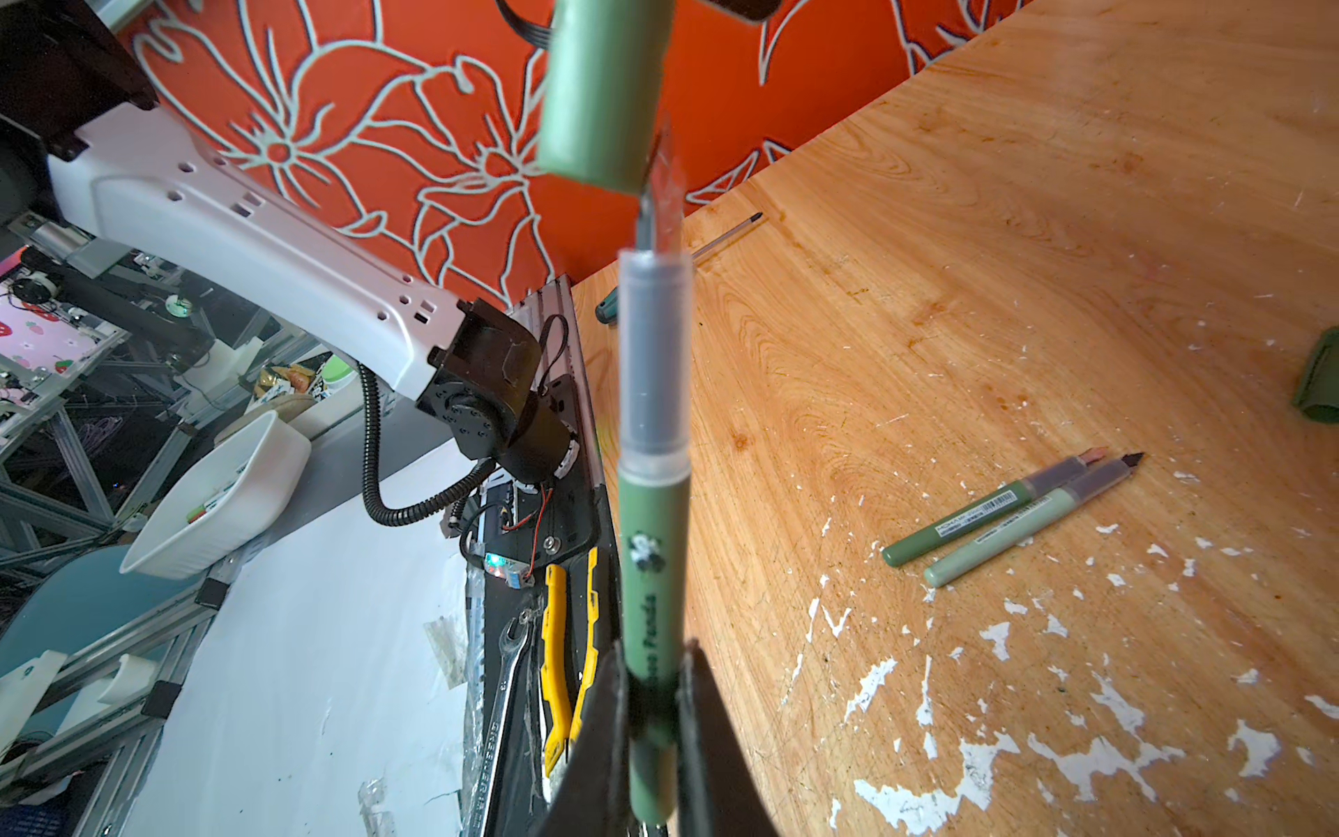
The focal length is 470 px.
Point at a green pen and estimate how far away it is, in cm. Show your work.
Pixel: (1025, 489)
Opposite edges: (885, 560), (1105, 450)
Apparent span = √((1105 - 885)² + (560 - 450)²) = 246 px
Actual span ≈ 12.6 cm
Distance from the camera = focal length · actual span / apparent span = 470 · 12.6 / 246 = 24.1 cm
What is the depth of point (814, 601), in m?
0.273
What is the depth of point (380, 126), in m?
0.526
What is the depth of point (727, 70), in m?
0.567
